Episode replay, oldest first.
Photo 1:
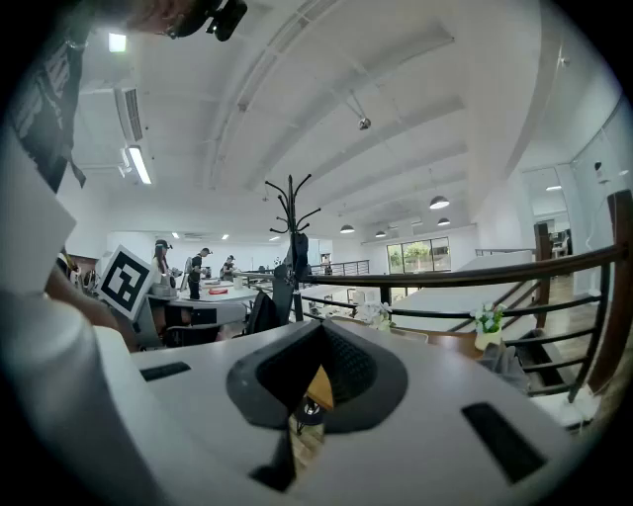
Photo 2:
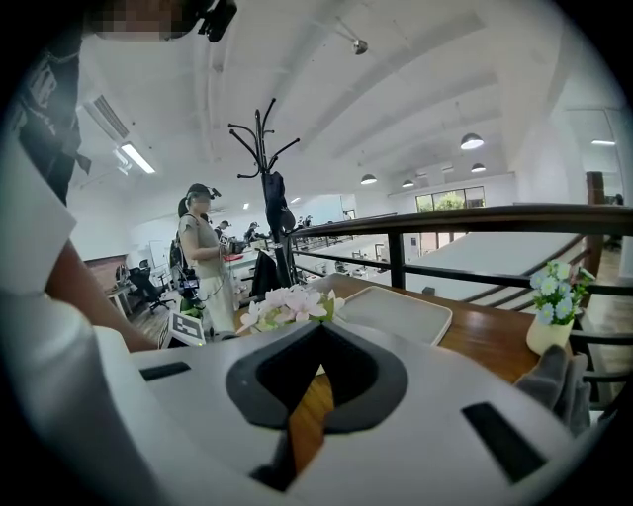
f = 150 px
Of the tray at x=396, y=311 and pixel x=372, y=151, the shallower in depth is the tray at x=396, y=311.
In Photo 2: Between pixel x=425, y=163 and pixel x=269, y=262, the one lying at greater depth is pixel x=425, y=163.
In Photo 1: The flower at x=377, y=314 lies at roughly 0.56 metres from the camera.
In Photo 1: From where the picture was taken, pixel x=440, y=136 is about 2.24 metres away.
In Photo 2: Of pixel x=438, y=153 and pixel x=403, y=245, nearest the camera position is pixel x=403, y=245.
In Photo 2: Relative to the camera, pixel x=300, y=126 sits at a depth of 3.04 metres.
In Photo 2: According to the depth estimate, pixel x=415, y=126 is 2.90 metres from the camera.
